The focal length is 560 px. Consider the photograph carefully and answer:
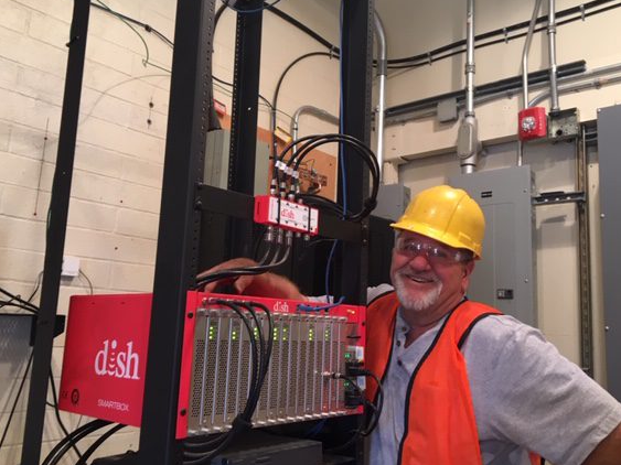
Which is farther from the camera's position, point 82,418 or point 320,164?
point 320,164

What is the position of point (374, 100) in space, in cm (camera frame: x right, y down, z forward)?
(45, -92, 387)

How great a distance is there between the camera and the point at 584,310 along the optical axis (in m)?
2.84

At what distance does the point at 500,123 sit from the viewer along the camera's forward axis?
3.27 metres

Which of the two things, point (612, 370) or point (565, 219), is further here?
point (565, 219)

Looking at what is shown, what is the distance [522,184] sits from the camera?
9.53 feet

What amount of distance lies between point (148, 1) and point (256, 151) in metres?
1.25

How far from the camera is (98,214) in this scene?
2.34 m

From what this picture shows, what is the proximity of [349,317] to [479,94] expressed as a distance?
249cm

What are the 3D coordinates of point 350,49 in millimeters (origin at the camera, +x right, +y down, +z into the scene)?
(109, -503, 1511)

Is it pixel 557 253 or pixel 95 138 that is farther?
pixel 557 253

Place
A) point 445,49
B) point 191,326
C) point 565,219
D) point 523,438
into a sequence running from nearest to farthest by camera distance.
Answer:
point 191,326
point 523,438
point 565,219
point 445,49

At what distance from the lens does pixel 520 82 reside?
3210 millimetres

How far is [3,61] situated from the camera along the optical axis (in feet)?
6.89

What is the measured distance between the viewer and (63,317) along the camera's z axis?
6.13 feet

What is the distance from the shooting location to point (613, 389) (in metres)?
2.48

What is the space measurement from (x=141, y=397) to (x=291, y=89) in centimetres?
266

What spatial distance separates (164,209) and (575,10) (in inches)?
117

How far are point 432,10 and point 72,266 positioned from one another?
2859 mm

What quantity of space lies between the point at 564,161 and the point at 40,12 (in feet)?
8.80

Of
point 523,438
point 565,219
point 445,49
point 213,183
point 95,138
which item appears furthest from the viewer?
point 445,49

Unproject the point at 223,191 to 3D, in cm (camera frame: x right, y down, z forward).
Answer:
(-17, -8, 106)

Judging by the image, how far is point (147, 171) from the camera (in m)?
2.54
